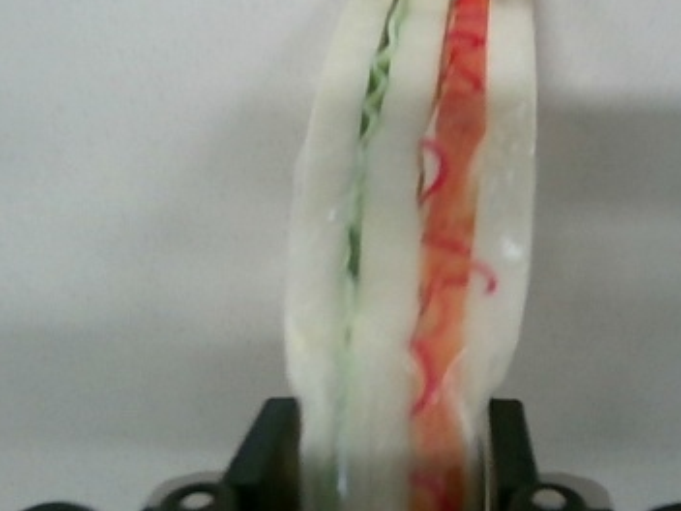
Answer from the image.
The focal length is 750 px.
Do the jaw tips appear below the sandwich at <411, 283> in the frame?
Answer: Yes
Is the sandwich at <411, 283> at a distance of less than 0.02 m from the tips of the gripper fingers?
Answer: No
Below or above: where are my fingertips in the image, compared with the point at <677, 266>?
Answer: Below
